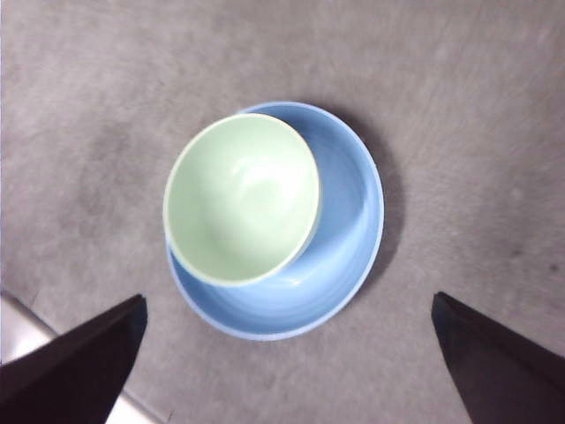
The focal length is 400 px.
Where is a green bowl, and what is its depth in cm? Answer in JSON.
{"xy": [242, 202], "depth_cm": 35.8}
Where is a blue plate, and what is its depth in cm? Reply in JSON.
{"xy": [281, 306], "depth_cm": 32.8}
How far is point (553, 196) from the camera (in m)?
0.275
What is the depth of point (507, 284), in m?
0.276
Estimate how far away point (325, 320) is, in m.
0.290
